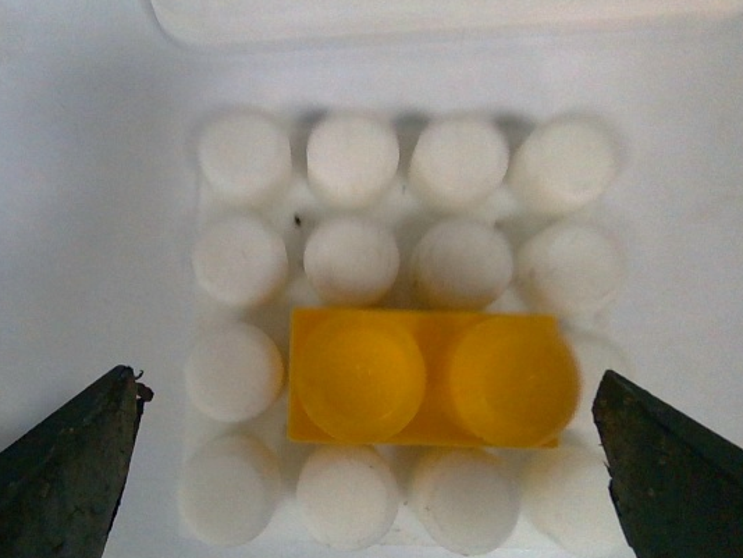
The distance from the camera to the yellow block at <426, 377> is twelve centimetres.
The yellow block at <426, 377> lies to the gripper's right.
